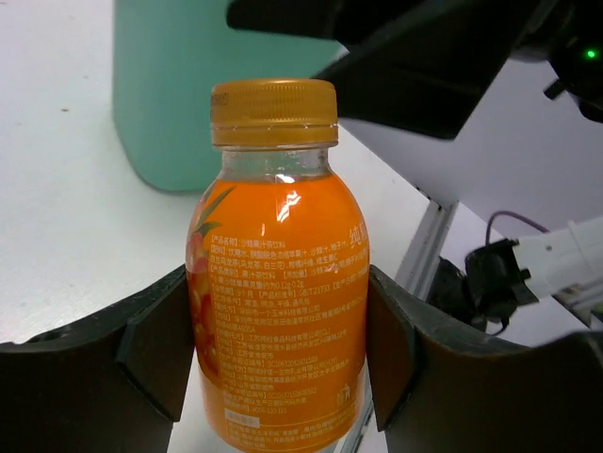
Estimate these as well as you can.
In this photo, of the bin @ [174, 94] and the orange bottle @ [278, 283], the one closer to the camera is the orange bottle.
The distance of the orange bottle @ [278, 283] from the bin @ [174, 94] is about 29.6 cm.
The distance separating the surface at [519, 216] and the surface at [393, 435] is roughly 76.0 cm.
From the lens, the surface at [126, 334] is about 8.0 cm away.
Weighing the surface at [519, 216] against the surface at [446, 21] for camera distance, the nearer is the surface at [446, 21].
